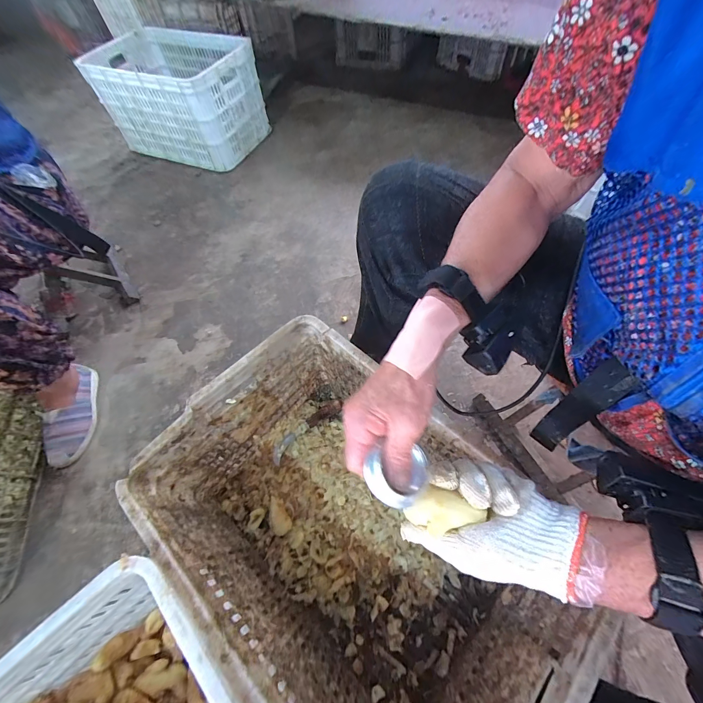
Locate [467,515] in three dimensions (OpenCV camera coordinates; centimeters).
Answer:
(9.7, 13.8, 26.6)

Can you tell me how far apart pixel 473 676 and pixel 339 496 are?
295 mm

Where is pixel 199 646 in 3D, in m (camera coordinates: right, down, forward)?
(-0.149, 0.289, 0.309)

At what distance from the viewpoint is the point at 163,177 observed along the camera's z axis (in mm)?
1255

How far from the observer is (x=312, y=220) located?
1.076m

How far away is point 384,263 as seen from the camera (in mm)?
379

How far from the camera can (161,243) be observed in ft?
3.453

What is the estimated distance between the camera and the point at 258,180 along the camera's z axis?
1.228 meters

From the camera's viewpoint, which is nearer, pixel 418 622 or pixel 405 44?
pixel 418 622

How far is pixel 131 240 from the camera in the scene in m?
1.069

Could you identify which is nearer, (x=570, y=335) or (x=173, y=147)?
(x=570, y=335)

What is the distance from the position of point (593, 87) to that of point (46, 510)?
40.54 inches

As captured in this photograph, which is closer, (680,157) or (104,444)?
(680,157)

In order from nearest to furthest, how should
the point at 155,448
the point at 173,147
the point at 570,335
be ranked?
1. the point at 570,335
2. the point at 155,448
3. the point at 173,147

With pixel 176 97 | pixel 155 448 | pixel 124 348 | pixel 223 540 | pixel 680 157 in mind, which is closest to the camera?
pixel 680 157

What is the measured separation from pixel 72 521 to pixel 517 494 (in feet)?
2.724

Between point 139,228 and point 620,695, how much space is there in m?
1.502

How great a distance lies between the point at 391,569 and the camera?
542 mm

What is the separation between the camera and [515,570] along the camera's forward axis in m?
0.238

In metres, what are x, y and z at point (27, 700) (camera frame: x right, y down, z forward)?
(-0.378, 0.407, 0.368)

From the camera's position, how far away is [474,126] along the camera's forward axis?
1.328 metres

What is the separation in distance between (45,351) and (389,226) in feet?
2.221

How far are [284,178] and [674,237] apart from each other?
1.286 meters
